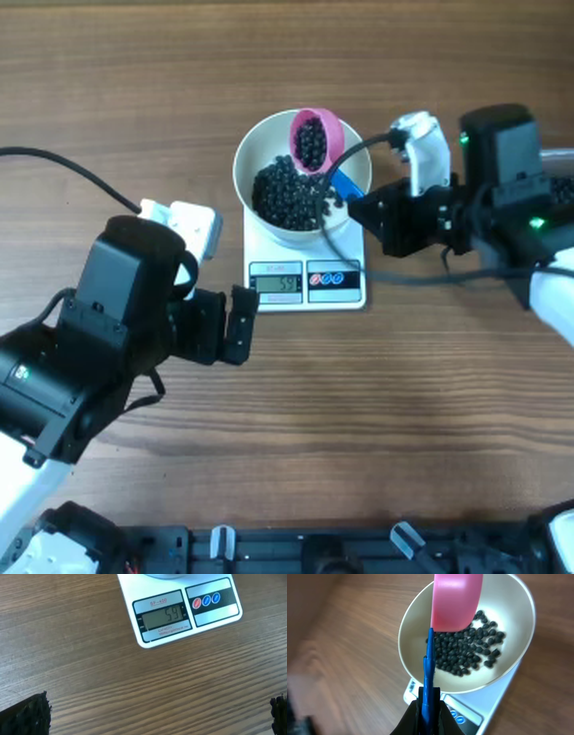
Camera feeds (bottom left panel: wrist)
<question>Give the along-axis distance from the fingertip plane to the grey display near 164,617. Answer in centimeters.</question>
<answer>21.5 cm</answer>
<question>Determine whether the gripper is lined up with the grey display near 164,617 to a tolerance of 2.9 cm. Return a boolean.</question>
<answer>false</answer>
